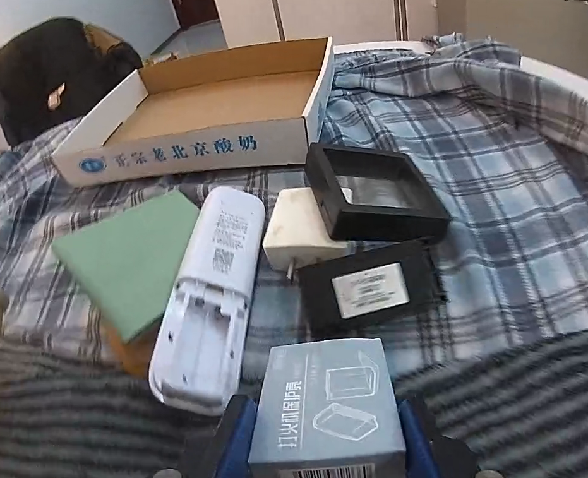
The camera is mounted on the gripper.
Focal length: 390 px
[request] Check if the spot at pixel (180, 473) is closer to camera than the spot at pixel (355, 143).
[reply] Yep
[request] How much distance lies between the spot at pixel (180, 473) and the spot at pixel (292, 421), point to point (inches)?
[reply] 1.7 inches
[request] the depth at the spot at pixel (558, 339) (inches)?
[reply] 5.1 inches
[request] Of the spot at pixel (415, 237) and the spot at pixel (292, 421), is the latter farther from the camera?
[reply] Nope
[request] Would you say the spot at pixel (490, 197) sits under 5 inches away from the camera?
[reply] Nope
